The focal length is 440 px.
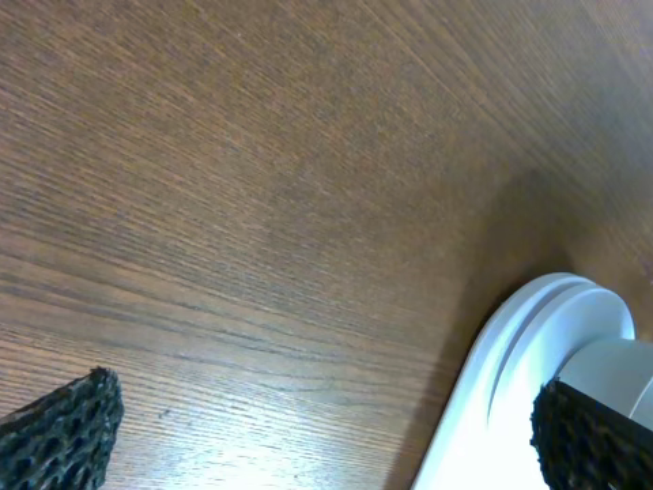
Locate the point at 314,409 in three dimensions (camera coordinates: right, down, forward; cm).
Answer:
(-0.6, 8.1, 21.8)

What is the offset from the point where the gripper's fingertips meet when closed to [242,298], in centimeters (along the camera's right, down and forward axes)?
(-3.6, -1.1, 9.3)

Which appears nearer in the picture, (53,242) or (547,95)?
(53,242)

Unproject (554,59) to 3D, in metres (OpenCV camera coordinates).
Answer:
(0.139, -0.113, 0.265)

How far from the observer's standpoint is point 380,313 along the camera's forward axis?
22.9 cm

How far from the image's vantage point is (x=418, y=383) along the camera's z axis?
0.25 meters

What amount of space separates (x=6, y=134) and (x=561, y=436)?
0.17 meters

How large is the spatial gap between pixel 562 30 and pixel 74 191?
11.04 inches

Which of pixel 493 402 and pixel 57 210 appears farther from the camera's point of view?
pixel 493 402

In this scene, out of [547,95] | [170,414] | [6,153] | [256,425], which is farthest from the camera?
[547,95]

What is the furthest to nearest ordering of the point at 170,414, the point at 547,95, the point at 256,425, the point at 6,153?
the point at 547,95
the point at 256,425
the point at 170,414
the point at 6,153

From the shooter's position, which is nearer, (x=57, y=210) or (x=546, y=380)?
(x=57, y=210)

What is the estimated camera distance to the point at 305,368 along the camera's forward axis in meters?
0.21

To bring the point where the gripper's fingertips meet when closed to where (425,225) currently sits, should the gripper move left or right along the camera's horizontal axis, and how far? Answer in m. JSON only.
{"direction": "right", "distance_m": 0.051}

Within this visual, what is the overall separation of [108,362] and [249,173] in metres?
0.09

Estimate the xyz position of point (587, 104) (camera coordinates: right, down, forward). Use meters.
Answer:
(0.174, -0.094, 0.290)

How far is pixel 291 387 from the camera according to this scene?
8.23 inches

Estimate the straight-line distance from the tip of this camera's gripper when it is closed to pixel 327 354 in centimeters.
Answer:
12.2

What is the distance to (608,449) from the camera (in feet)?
0.24

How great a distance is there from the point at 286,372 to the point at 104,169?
0.380ft

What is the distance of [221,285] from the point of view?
7.18 inches

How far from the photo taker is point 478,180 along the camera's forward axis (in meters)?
0.25

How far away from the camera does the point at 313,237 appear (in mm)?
200

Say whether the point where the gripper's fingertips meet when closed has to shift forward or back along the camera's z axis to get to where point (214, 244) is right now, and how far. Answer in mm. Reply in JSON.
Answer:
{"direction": "forward", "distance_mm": 83}

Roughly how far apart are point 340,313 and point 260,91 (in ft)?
0.35

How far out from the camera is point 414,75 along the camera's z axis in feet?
0.70

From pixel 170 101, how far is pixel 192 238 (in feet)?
0.17
